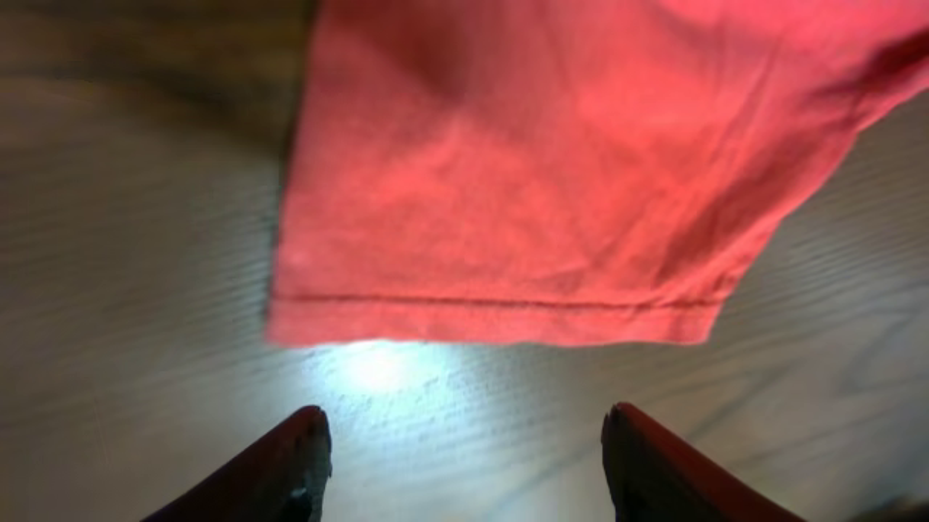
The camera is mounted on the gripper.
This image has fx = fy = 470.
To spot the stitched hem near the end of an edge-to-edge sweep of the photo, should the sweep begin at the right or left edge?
Right
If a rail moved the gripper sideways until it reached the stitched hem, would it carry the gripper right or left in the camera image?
Left
